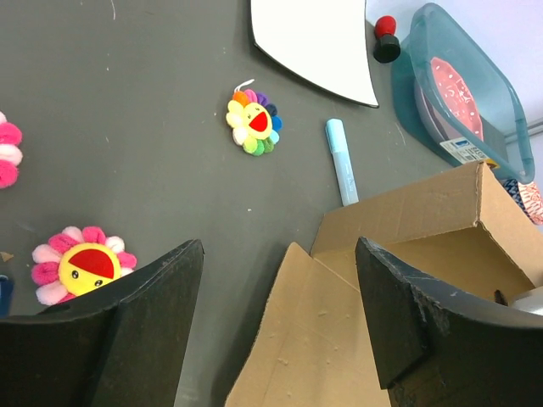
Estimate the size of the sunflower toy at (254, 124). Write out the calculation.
Physical span ~ 8.6 cm
Opposite edges: (239, 85), (266, 153)
Apparent span = sqrt((266 - 239)**2 + (153 - 85)**2) = 73 px
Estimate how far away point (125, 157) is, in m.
0.28
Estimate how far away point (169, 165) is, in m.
0.30
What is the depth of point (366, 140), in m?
0.49
